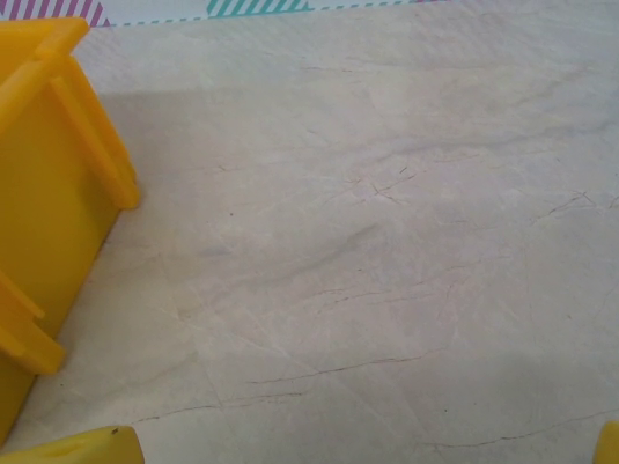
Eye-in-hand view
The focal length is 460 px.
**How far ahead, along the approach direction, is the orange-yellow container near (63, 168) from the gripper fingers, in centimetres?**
11.7

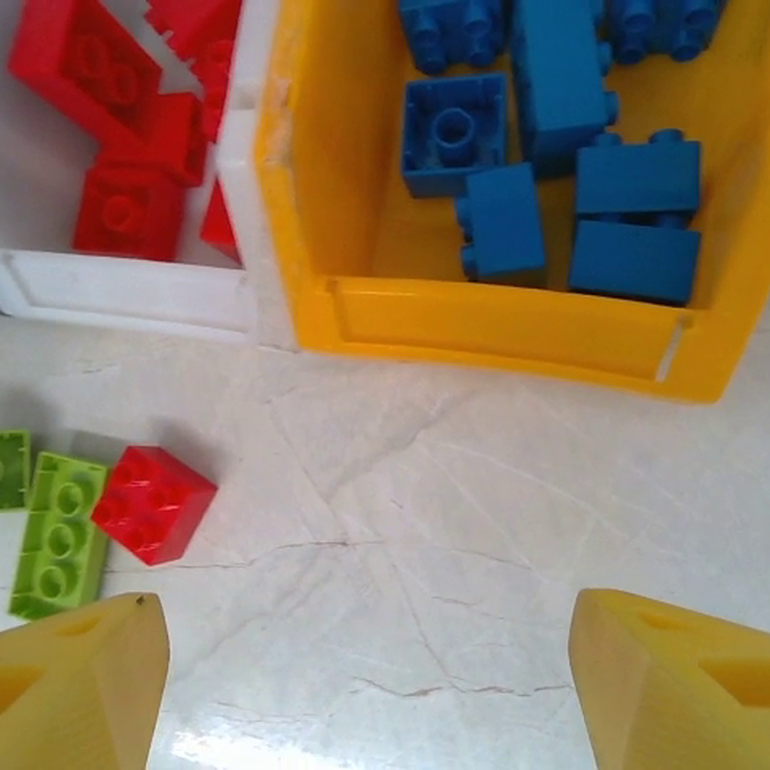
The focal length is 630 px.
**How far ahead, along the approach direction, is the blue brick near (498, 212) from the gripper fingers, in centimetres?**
11.5

